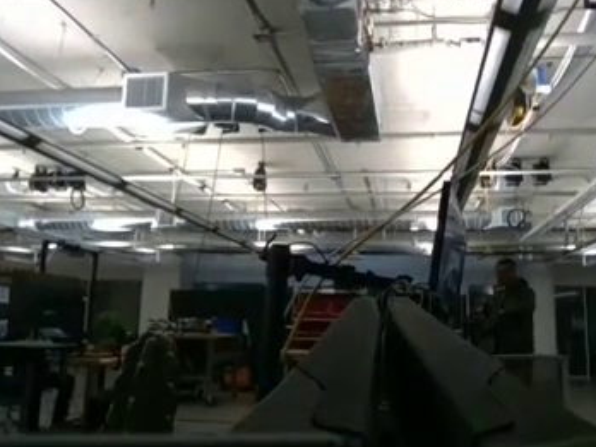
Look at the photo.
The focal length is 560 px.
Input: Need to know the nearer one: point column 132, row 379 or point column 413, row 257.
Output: Point column 132, row 379
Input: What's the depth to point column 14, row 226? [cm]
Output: Approximately 578 cm
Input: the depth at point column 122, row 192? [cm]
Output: Approximately 535 cm
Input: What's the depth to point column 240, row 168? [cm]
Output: Approximately 549 cm
